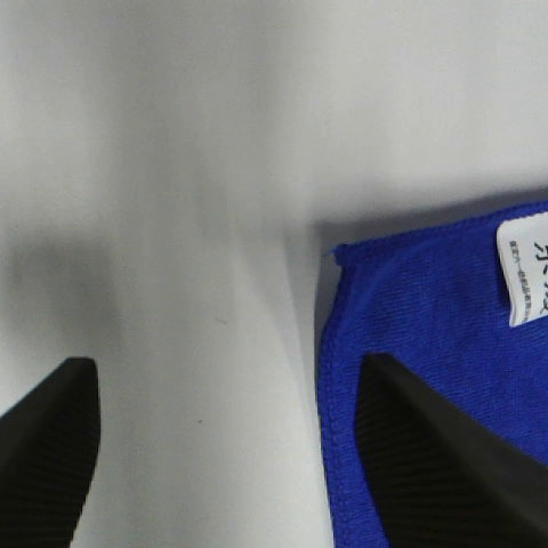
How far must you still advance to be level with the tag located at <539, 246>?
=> 5.1 cm
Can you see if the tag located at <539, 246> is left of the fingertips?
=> no
